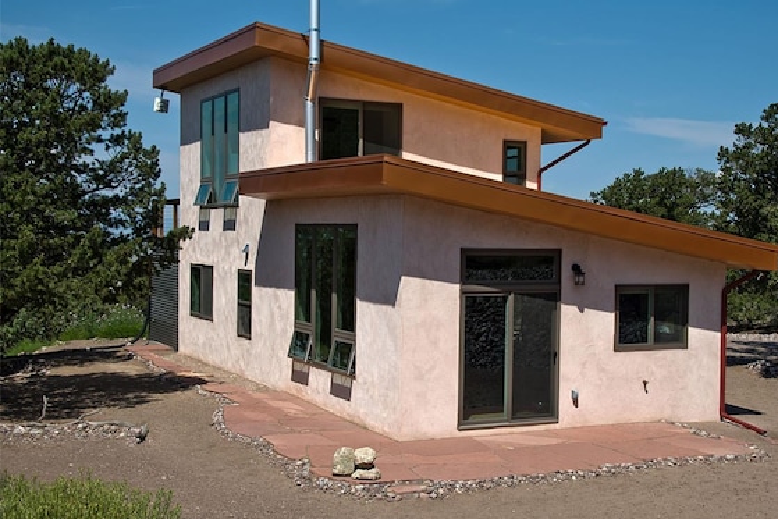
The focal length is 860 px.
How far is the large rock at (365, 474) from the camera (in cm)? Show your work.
Endpoints: (351, 475), (380, 475)
Actual size ≈ 28.8 cm
Size in pixels = 380 − 351 = 29 px
Distance from the camera = focal length × actual size ÷ size in pixels = 860 × 28.8 ÷ 29 = 854.1 cm
